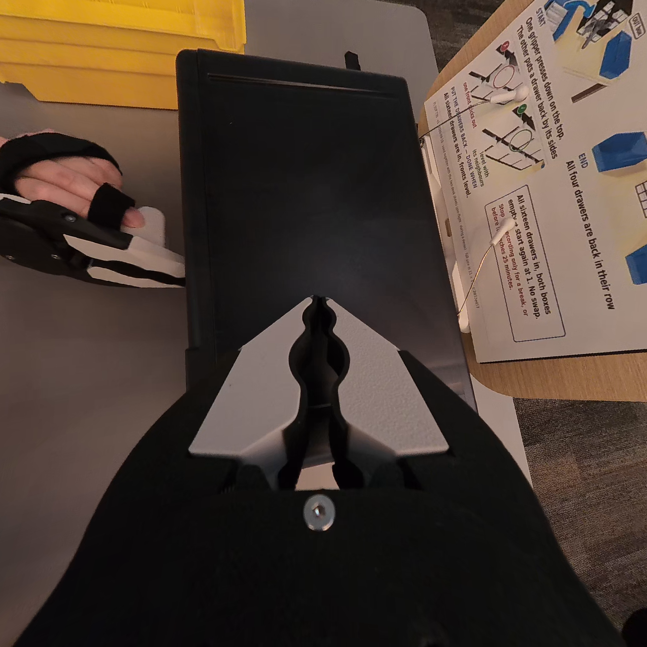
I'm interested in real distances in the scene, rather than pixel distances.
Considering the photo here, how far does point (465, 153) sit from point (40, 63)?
0.490m

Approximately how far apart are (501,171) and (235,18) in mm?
417

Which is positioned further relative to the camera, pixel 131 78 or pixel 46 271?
pixel 131 78

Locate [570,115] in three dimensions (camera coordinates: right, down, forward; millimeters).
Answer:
(181, -153, 199)

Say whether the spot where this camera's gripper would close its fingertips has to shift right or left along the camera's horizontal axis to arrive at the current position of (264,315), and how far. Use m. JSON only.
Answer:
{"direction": "left", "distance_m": 0.031}

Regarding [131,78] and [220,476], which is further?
[131,78]

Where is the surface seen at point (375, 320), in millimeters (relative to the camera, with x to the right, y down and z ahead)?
(31, -2, 161)

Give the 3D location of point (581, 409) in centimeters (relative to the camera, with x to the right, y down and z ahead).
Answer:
(120.8, 40.1, 127.0)

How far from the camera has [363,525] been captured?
48 millimetres

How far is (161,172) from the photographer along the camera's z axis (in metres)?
0.374

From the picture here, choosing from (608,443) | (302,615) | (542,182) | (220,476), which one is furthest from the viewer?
(608,443)

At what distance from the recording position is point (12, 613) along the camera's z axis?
26.1 cm

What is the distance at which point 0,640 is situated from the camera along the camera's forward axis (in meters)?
0.256

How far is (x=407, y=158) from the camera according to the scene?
0.189m

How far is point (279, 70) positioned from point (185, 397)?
219 millimetres

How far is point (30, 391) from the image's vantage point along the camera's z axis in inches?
11.74

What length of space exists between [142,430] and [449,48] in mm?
2377

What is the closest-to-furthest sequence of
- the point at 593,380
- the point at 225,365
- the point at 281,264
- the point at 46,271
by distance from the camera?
the point at 225,365 < the point at 281,264 < the point at 593,380 < the point at 46,271

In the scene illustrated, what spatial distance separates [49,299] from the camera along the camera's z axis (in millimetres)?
319

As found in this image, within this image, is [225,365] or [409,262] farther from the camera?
[409,262]

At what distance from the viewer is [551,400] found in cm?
125.0

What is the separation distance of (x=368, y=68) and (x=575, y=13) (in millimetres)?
378

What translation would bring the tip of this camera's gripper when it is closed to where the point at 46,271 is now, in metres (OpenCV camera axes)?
(-0.242, -0.033, 0.086)

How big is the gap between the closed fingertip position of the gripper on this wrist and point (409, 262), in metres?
0.065

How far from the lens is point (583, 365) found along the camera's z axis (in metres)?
0.195

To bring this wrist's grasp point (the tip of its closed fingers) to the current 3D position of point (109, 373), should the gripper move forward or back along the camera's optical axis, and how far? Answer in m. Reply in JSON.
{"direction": "forward", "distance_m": 0.162}

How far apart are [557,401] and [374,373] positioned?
5.304 feet
